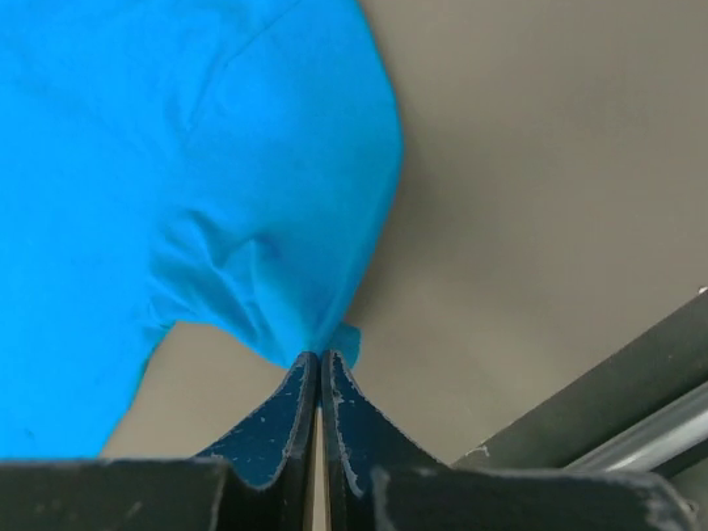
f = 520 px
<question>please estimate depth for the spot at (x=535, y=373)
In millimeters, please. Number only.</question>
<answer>230</answer>
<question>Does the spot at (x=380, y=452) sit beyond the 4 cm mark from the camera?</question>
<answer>Yes.</answer>
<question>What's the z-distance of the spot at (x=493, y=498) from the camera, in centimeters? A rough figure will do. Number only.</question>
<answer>3</answer>
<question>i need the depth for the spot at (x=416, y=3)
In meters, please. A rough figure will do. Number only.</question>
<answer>0.21</answer>
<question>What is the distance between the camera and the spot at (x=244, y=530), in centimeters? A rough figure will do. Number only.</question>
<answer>4</answer>
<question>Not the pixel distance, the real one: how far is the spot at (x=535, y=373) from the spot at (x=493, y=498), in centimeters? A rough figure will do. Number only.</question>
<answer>21</answer>
